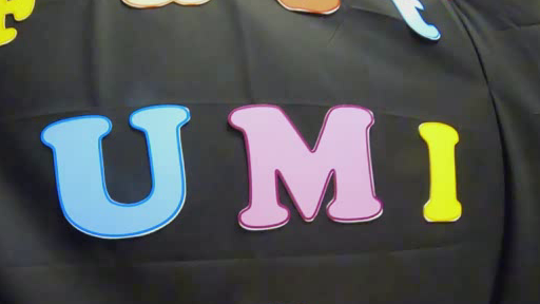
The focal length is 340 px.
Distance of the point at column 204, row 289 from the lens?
Approx. 640 millimetres.
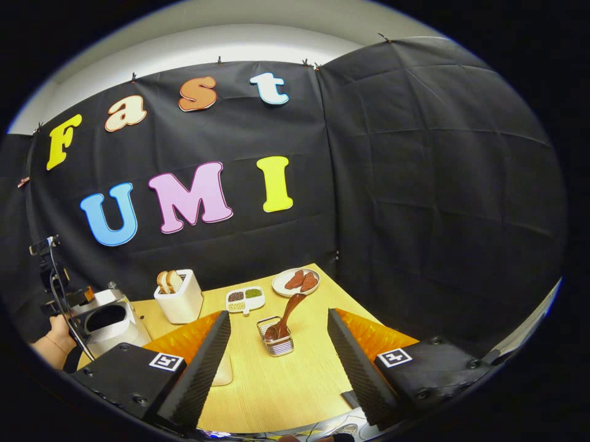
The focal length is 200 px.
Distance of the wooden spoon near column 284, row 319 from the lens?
Approx. 439 millimetres.
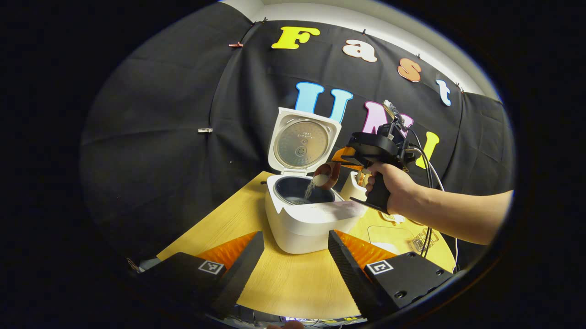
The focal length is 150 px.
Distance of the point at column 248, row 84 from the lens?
Approx. 729 millimetres.
